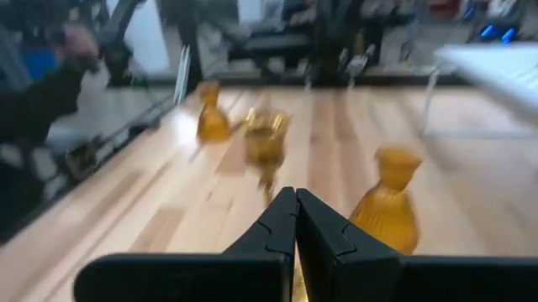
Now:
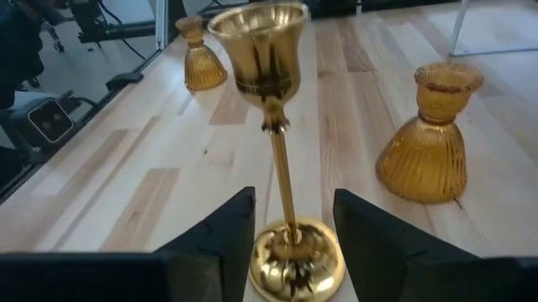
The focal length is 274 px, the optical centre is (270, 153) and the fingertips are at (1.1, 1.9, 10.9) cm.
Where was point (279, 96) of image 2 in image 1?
[273, 163]
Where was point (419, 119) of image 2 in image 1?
[379, 187]
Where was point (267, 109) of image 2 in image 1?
[264, 169]
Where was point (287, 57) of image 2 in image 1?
[277, 147]
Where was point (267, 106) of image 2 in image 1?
[264, 168]
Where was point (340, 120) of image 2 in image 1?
[324, 180]
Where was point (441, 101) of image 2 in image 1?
[392, 175]
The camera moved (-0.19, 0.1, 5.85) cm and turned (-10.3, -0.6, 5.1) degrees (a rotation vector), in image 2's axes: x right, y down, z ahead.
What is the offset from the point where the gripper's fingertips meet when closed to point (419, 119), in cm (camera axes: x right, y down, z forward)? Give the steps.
Match in image 1: (379, 187)
Lens distortion: small
Without the rotation = (379, 187) rotated by (10.3, 0.6, -5.1) degrees = (382, 128)
Disparity in x = 382 - 419 = -37 px
Pixels from centre = 382 - 270 = 112 px
Depth = (focal length * move right - pixels from centre * move ahead) / disparity = (274 * (-0.19) - 112 * 5.85) / (-37) = (-52.06 - 655.2) / (-37) = -707.26 / (-37) = 19.1 cm
Right of the camera = (x - centre x) * depth / focal length = (419 - 270) * 19.1 / 274 = 10.4 cm
Down from the camera = (y - centre y) * depth / focal length = (119 - 153) * 19.1 / 274 = -2.4 cm
From the fingertips = (right, down, depth) - fingertips = (10.4, -2.4, 19.1) - (1.1, 1.9, 10.9) = (9.3, -4.3, 8.2) cm
Is that point where the fingertips would close? no
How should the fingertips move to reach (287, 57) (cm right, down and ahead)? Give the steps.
Match in image 1: (277, 147)
Lens distortion: small
Without the rotation = (277, 147) rotated by (10.3, 0.6, -5.1) degrees = (277, 96)
Disparity in y = 96 - 57 = 39 px
Pixels from centre = 96 - 153 = -57 px
Depth = (focal length * move down - pixels from centre * move ahead) / disparity = (274 * 0.1 - (-57) * 5.85) / 39 = (27.4 - (-333.45)) / 39 = 360.85 / 39 = 9.3 cm
Right of the camera = (x - centre x) * depth / focal length = (287 - 270) * 9.3 / 274 = 0.6 cm
Down from the camera = (y - centre y) * depth / focal length = (57 - 153) * 9.3 / 274 = -3.3 cm
From the fingertips = (right, down, depth) - fingertips = (0.6, -3.3, 9.3) - (1.1, 1.9, 10.9) = (-0.5, -5.2, -1.6) cm
Is that point where the fingertips would close? no
